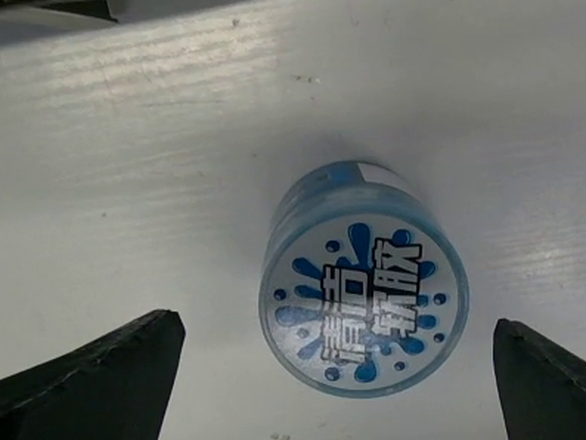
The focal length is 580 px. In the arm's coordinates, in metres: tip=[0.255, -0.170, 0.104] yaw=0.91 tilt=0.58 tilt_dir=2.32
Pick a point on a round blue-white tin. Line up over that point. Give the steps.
Round blue-white tin: pixel (365, 287)
Spot straight below the gripper: (329, 296)
Offset right in the picture ≈ 0.010 m
Offset up in the picture ≈ 0.003 m
Picture right, in the arm's axes = (cos(yaw), sin(yaw)) = (cos(0.91), sin(0.91)) = (0.614, 0.790)
Picture up, in the arm's axes = (-sin(yaw), cos(yaw)) = (-0.790, 0.614)
Move = offset right × picture right + offset up × picture up = 0.010 × (0.614, 0.790) + 0.003 × (-0.790, 0.614) = (0.004, 0.010) m
Target = tip + move = (0.255, -0.170) + (0.004, 0.010) = (0.259, -0.160) m
Distance to move = √(0.004² + 0.010²) = 0.011 m
Lined up before moving (within 0.02 m)? 0.011 < 0.02, so yes
